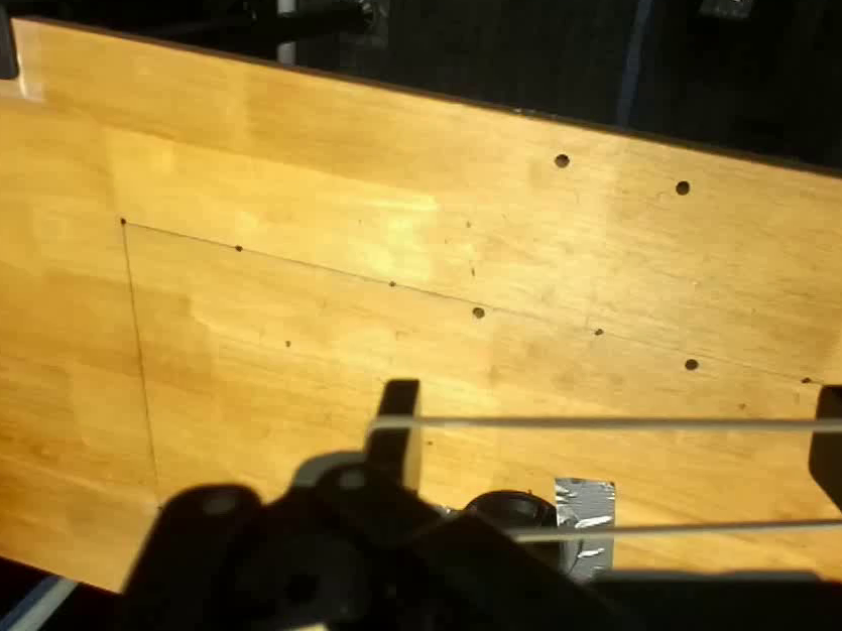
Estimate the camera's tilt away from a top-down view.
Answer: approx. 34°
